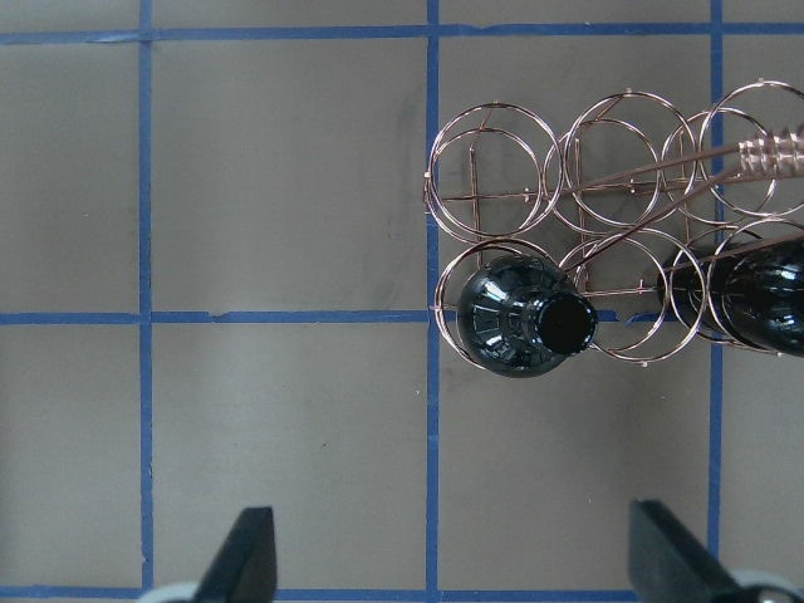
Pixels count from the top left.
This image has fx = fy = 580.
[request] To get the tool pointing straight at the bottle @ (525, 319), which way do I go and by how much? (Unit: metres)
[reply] Right 0.04 m and up 0.04 m.
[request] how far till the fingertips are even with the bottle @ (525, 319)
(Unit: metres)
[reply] 0.10 m.
